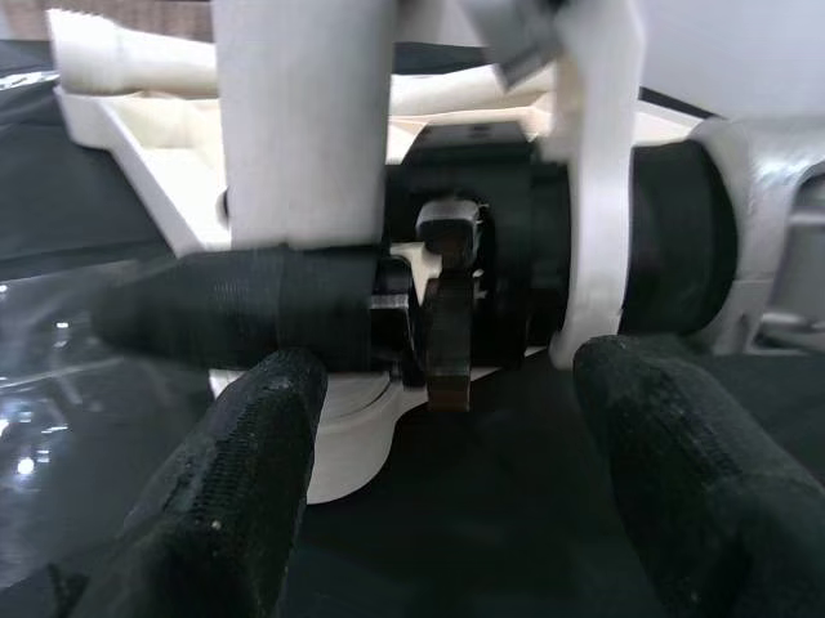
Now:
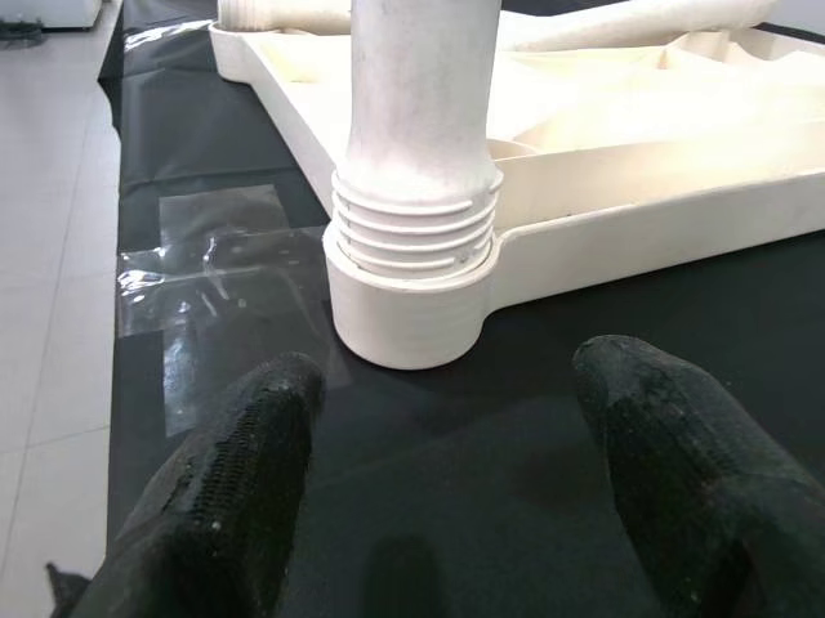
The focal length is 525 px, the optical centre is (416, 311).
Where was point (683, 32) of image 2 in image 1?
[544, 92]
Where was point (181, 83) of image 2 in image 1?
[27, 143]
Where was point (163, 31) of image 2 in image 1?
[4, 82]
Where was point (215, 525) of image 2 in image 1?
on the gripper
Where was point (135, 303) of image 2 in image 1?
out of view
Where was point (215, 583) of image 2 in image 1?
on the gripper
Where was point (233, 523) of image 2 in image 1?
on the gripper
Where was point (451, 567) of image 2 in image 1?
out of view
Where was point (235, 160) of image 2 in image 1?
[91, 233]
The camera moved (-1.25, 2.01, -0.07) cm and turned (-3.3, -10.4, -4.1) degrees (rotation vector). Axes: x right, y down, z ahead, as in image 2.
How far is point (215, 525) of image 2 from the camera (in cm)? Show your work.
In image 1: it moves with the camera, so can't triangulate
Depth by eye ~ 6.0 cm
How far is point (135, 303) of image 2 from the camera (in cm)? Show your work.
In image 1: out of view, so can't triangulate
Depth by eye ~ 21.6 cm
